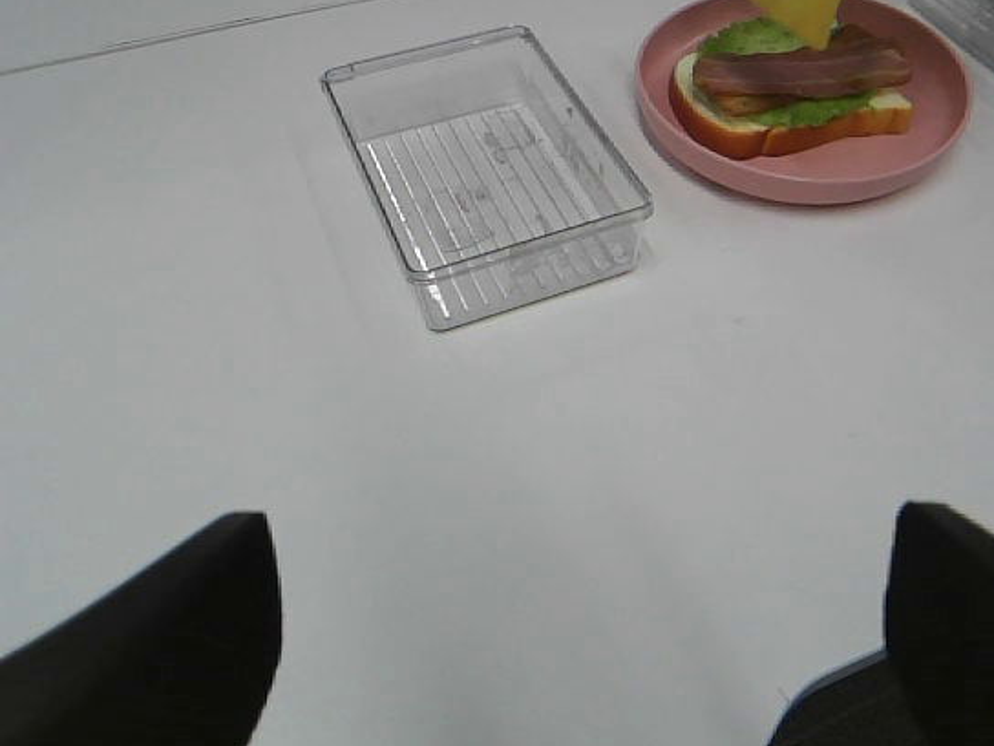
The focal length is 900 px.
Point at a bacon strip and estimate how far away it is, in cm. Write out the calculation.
Position in the image: (859, 63)
Opposite edges: (702, 89), (897, 50)
Size in pixels = sqrt((897 - 702)**2 + (89 - 50)**2) = 199 px
Physical size ~ 13.0 cm
Depth = focal length * physical size / size in pixels = 900 * 13.0 / 199 = 58.8 cm
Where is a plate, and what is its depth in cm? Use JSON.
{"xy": [850, 170], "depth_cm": 55.0}
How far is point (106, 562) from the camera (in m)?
0.385
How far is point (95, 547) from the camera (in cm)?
39.0
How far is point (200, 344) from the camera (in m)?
0.464
